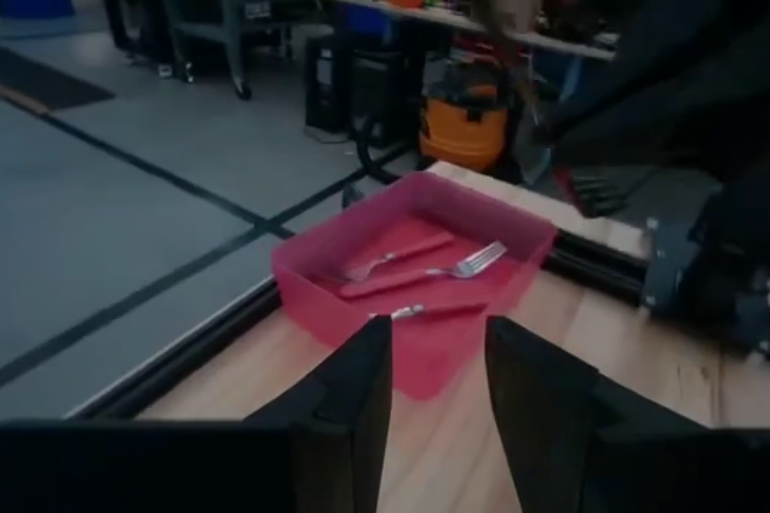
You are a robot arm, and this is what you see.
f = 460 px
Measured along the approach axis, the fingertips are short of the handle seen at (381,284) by 13.6 inches.
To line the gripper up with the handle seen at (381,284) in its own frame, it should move 1.4 inches left and 5.2 inches down.
